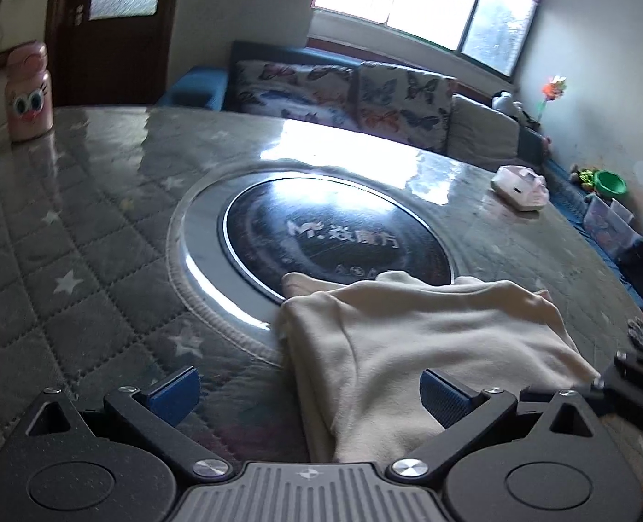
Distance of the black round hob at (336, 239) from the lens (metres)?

It's 0.331 m away.

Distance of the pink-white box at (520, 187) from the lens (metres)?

It's 0.552 m away.

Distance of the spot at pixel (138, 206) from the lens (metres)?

It's 0.291 m away.

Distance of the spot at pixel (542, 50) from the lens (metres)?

It's 2.202 m away.

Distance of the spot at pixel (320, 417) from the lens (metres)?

It's 0.170 m away.

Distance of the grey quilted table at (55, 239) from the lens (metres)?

It's 0.230 m away.

